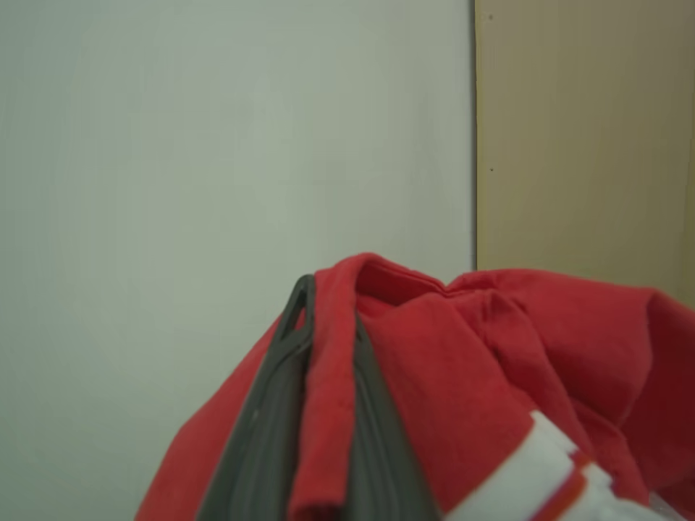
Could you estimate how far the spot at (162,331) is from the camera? The spot at (162,331) has a depth from the camera of 43.1 cm.
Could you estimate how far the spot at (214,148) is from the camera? The spot at (214,148) has a depth from the camera of 45.4 cm.
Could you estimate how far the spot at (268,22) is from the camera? The spot at (268,22) has a depth from the camera of 48.1 cm.
